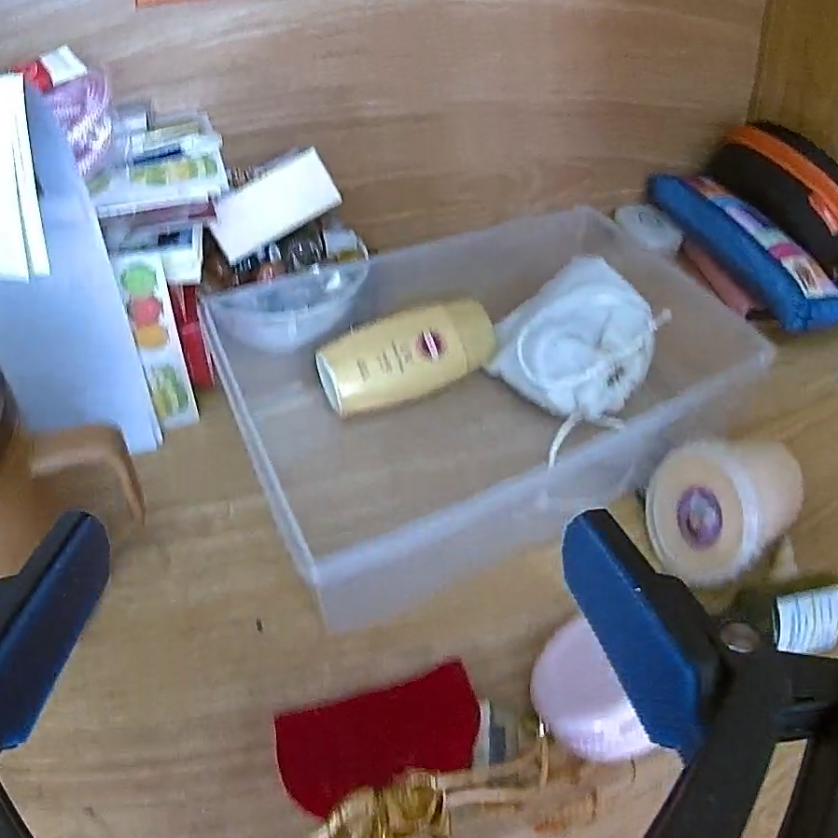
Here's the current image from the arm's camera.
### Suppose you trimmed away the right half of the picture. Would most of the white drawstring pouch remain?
No

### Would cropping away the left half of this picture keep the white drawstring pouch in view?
Yes

